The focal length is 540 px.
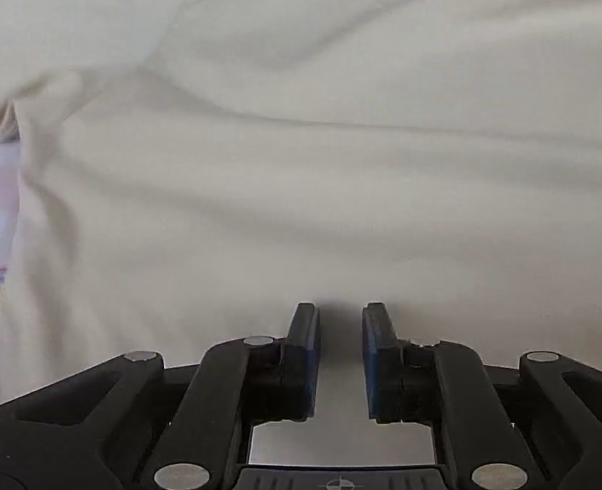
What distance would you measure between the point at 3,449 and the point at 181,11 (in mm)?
260

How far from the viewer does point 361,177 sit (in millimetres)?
189

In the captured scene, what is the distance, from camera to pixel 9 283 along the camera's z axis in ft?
0.592

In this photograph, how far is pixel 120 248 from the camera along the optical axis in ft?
0.603

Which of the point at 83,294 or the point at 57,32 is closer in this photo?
the point at 83,294

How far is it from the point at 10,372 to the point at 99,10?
0.216 metres

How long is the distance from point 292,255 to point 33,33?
0.731 feet

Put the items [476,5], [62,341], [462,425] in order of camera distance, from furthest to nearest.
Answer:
1. [476,5]
2. [62,341]
3. [462,425]

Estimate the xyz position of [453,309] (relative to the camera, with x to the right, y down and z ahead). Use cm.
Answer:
(4.6, 2.0, 16.2)

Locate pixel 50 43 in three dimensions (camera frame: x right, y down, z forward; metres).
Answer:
(-0.144, -0.109, 0.269)

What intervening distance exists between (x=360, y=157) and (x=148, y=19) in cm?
16.2

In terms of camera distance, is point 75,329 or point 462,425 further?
point 75,329

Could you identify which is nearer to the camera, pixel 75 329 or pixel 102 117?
pixel 75 329

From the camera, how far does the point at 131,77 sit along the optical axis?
0.242m

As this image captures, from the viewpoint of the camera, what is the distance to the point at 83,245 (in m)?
0.185

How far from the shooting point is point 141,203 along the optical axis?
0.192 meters

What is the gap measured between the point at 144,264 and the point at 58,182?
0.056m

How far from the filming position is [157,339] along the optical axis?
0.167m

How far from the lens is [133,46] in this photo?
26.3 cm

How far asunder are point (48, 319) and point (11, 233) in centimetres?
6.8

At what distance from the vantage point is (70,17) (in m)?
0.281

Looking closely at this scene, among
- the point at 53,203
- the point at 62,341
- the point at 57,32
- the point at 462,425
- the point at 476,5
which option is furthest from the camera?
the point at 57,32

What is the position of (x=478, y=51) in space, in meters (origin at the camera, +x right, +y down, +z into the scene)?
(0.079, -0.085, 0.223)
